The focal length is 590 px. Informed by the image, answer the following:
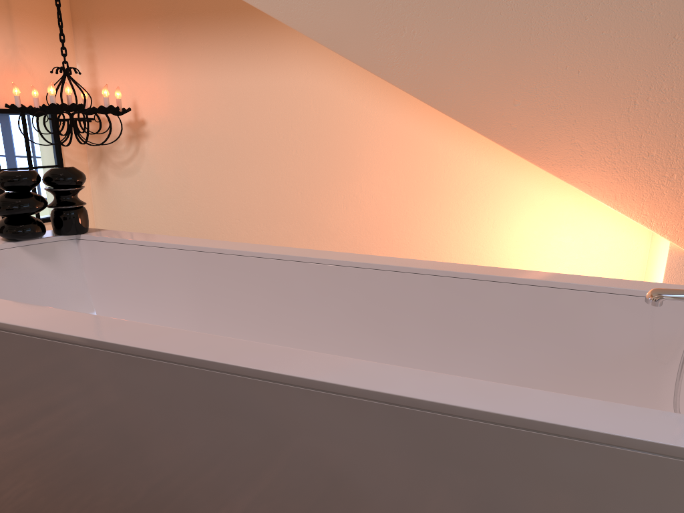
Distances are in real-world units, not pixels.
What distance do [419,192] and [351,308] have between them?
1.55 m

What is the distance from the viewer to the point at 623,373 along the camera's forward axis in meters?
1.35

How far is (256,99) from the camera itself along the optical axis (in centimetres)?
319

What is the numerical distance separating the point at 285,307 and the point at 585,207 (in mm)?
1709

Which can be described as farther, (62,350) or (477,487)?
(62,350)

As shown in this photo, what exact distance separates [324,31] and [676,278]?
1515 millimetres

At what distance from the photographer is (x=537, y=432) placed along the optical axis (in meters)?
0.73

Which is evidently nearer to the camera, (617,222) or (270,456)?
(270,456)

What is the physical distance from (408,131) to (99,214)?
82.8 inches

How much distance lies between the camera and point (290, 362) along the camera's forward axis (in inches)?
34.8

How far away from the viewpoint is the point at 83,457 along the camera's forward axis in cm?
108

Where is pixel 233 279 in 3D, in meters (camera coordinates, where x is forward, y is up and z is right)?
(1.67, 0.00, -0.31)

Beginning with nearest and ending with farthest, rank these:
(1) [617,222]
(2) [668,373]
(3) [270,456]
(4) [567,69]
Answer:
(3) [270,456]
(2) [668,373]
(4) [567,69]
(1) [617,222]

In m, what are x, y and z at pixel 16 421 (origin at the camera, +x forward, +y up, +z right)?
(1.11, -0.27, -0.61)

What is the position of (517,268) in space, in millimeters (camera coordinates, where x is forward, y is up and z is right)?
(2895, 59, 858)

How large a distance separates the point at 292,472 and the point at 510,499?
32 cm

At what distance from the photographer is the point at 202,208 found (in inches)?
137

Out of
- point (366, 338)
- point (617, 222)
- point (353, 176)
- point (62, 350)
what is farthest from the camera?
point (353, 176)

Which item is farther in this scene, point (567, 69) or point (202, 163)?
point (202, 163)

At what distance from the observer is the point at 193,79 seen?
10.8ft

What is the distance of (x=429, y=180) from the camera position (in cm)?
294

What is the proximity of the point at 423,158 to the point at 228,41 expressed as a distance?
48.9 inches

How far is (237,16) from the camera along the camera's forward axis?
312 cm
